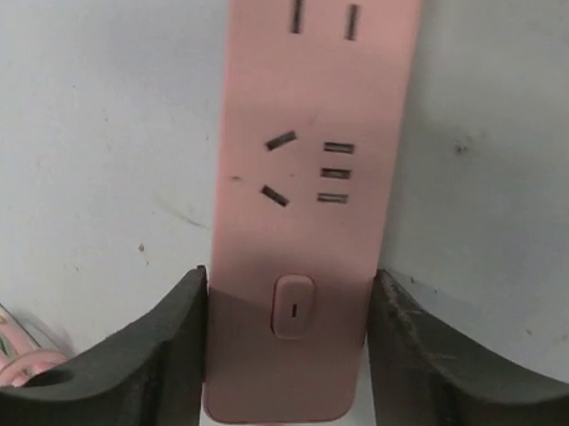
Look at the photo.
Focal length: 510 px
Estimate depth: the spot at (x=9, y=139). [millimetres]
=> About 277 millimetres.
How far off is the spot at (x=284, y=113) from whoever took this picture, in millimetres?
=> Its depth is about 112 millimetres.
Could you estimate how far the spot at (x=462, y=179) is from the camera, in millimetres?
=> I'd say 132 millimetres.
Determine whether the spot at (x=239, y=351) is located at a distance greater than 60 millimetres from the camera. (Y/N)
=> Y
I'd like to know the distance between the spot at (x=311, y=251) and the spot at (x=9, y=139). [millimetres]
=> Estimated: 224 millimetres.
